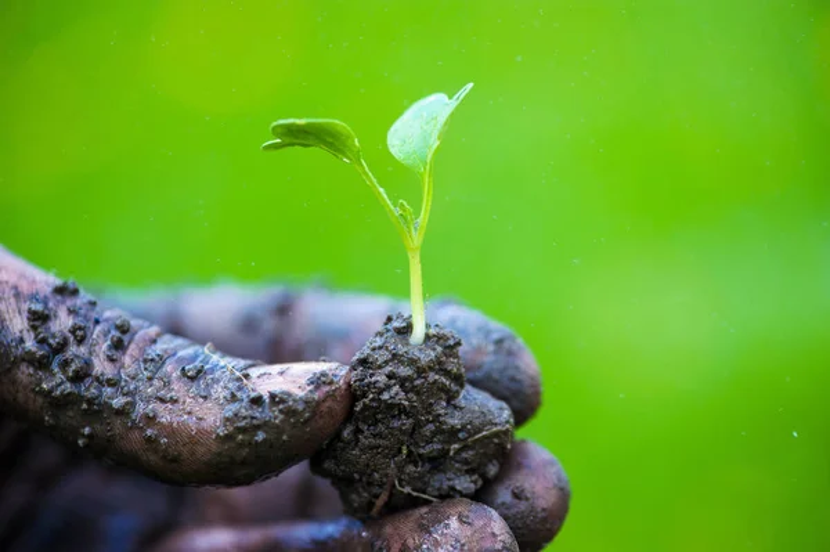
<question>What does the sprout measure across?
(1) 10.1 cm (2) 3.8 cm (3) 6.2 cm</question>
<answer>2</answer>
<question>Is the clump of dirt small enough across to fit a 2 cm opening?
(1) Yes (2) No</question>
<answer>2</answer>
<question>How wide does the hand have to open to take the green stem at (417, 298) (cm)?</question>
<answer>0.2 cm</answer>
<question>Tell me how long the green stem at (417, 298) is, end to end. I need it in cm.</question>
<answer>1.7 cm</answer>
